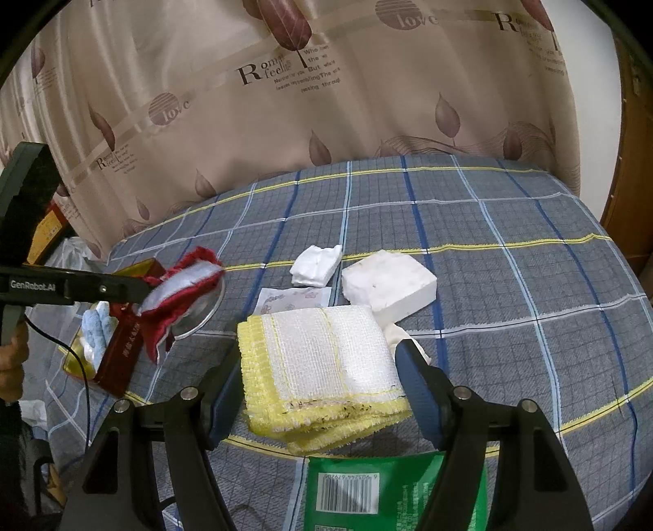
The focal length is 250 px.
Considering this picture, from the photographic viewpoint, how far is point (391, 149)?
1.444 feet

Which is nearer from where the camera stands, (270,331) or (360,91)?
(270,331)

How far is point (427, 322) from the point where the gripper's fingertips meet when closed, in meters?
0.12

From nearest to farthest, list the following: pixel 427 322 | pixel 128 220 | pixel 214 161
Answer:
pixel 427 322 → pixel 214 161 → pixel 128 220

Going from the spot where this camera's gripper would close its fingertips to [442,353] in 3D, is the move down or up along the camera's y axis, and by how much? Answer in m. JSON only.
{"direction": "down", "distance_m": 0.027}

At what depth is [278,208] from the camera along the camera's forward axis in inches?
17.31

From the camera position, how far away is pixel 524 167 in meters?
0.36

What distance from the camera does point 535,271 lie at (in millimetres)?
209

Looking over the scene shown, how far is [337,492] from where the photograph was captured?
90 mm

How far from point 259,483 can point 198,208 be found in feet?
1.94

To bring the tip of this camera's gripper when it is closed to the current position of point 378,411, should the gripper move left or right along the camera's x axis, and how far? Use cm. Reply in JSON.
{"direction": "right", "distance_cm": 2.1}

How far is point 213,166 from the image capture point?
48.8 centimetres

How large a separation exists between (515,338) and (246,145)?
548mm

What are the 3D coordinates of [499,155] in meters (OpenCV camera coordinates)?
(0.370, -0.258, 0.391)

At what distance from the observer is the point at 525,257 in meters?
0.23

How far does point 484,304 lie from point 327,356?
18.2 cm

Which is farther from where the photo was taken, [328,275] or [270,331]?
[328,275]

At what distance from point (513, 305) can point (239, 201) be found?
0.51 meters

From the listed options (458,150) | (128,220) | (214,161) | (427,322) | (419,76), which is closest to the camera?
(427,322)

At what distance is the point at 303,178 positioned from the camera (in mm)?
470

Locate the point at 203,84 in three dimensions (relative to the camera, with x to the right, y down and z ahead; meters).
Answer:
(-0.247, -0.392, 0.353)

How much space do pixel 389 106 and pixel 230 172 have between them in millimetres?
365

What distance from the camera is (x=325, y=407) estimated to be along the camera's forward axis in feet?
0.29

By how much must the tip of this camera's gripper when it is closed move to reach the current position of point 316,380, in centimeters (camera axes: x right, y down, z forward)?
(-0.5, 0.6, -3.3)

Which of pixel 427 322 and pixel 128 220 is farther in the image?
pixel 128 220

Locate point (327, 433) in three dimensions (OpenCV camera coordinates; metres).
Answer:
(0.001, 0.065, 0.091)

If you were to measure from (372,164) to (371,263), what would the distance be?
282 mm
